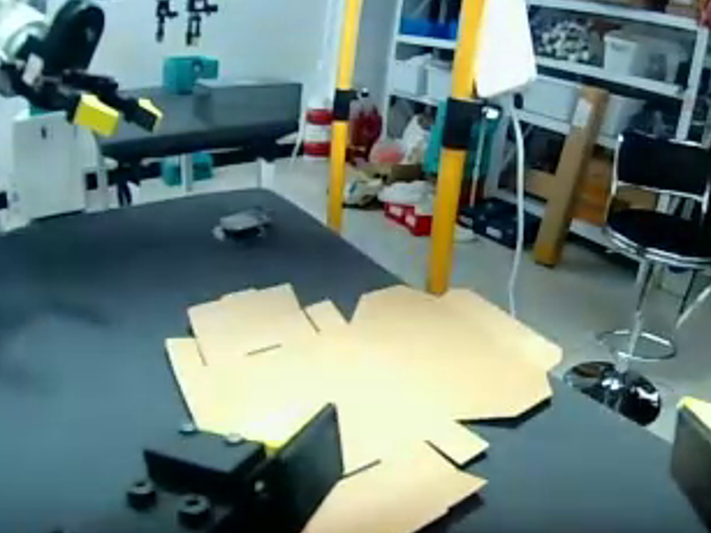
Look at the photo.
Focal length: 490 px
Is the spot at pixel (167,5) more remote from the camera than the spot at pixel (140,26)? Write 1 for yes and 0 for no. 0
quick q: the box located at (343,378) under 0.8 meters from the cam? Write 1 for yes and 0 for no. 1
Compared with the spot at pixel (679,137), is the spot at pixel (485,232) farther from the camera? Write 1 for yes and 0 for no. 1
At what distance from the camera does the spot at pixel (665,5) appear (m)? 1.80 meters
camera distance: the spot at pixel (239,288) less than the spot at pixel (355,455)? Write 1 for yes and 0 for no. 0
how far apart the spot at pixel (485,232) and the spot at pixel (239,288)
Use m. 2.25 meters
